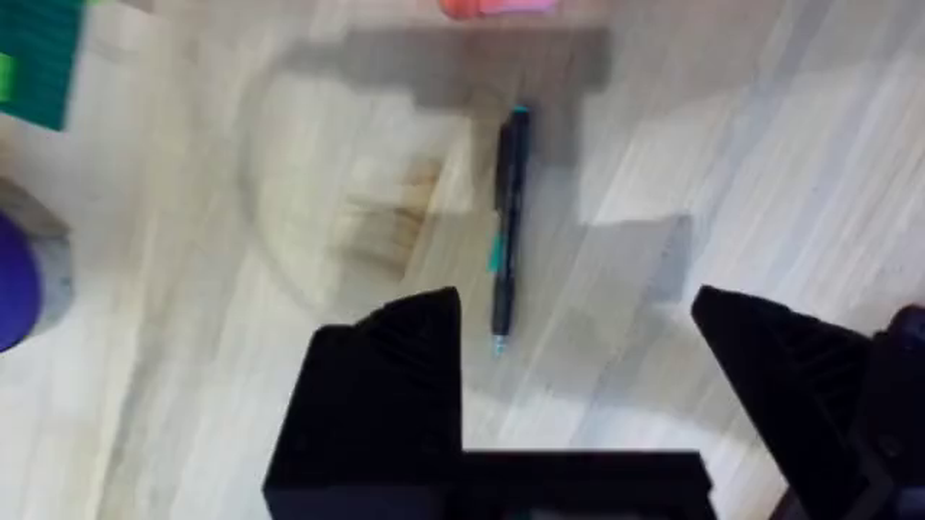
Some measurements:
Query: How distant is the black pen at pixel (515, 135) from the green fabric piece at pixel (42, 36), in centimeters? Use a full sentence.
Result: Taking depth into account, the green fabric piece at pixel (42, 36) and the black pen at pixel (515, 135) are 25.1 centimetres apart.
